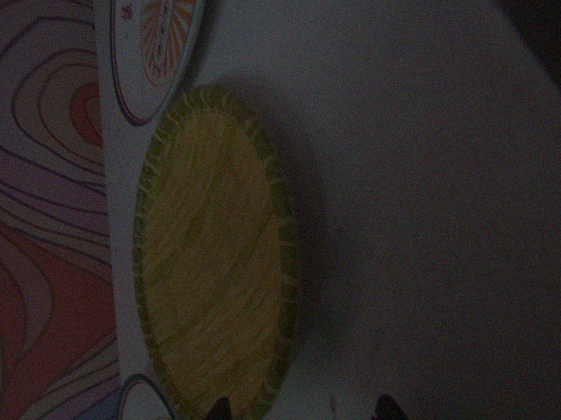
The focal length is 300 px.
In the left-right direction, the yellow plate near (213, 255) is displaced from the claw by five centimetres left.
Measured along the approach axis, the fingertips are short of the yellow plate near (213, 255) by ten centimetres.
